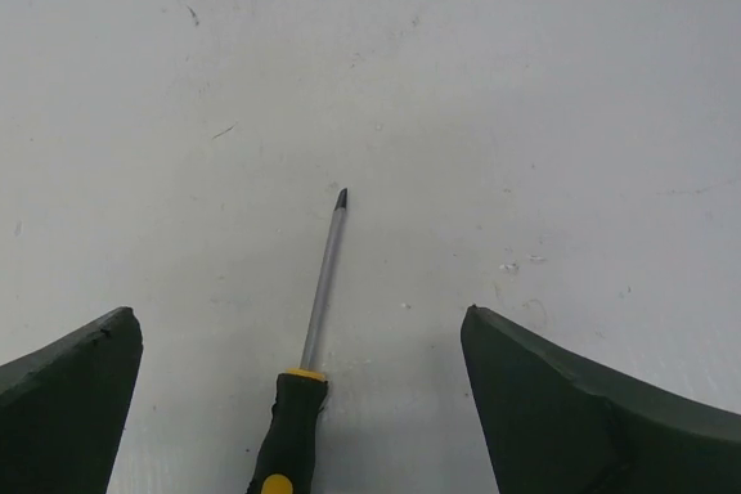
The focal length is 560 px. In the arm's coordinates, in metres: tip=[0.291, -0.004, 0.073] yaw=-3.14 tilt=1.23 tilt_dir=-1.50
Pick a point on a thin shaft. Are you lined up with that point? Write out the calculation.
Thin shaft: pixel (308, 362)
Spot straight below the gripper: (336, 356)
Error right in the picture: about -0.010 m
Error up in the picture: about -0.002 m
Picture right, in the arm's axes = (cos(yaw), sin(yaw)) = (cos(-3.14), sin(-3.14)) = (-1.000, -0.002)
Picture up, in the arm's axes = (-sin(yaw), cos(yaw)) = (0.002, -1.000)
Move = error right * picture right + error up * picture up = -0.010 * (-1.000, -0.002) + (-0.002) * (0.002, -1.000) = (0.010, 0.002) m
Goal = tip + move = (0.291, -0.004) + (0.010, 0.002) = (0.301, -0.002) m
Distance to move = sqrt(0.010^2 + 0.002^2) = 0.010 m
Lined up (within 0.02 m)? 0.010 < 0.02, so yes
